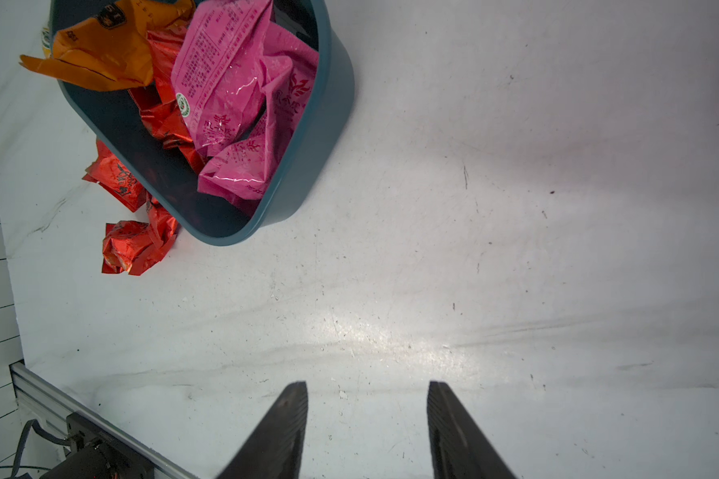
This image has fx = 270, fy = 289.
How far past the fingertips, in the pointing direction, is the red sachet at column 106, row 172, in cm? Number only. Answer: 19.2
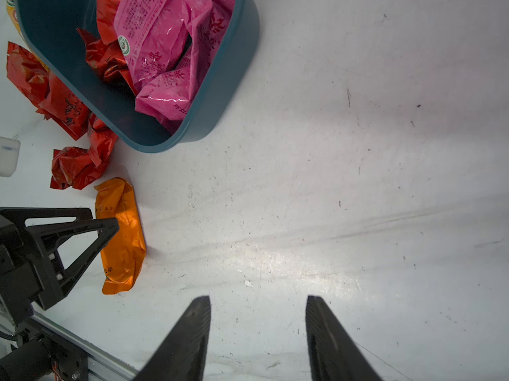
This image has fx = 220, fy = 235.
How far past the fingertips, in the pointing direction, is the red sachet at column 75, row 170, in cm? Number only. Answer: 17.7
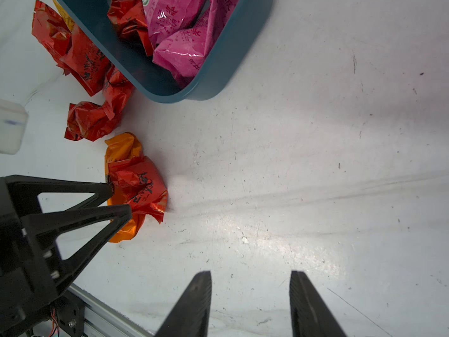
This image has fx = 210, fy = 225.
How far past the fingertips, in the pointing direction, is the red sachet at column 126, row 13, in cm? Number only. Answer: 20.6
